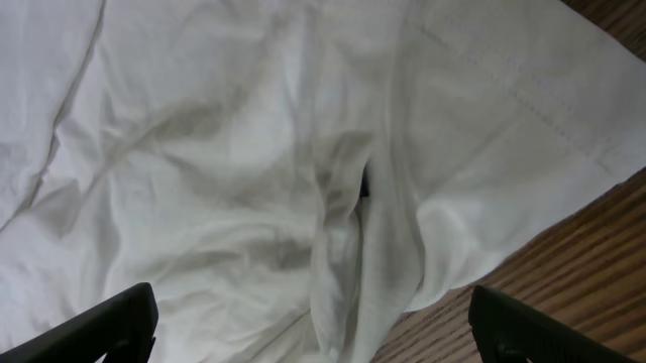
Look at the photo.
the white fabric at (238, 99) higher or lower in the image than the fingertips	higher
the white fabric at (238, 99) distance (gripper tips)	9 cm
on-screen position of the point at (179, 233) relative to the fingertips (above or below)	above
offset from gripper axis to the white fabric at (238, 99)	left: 3 cm, up: 4 cm
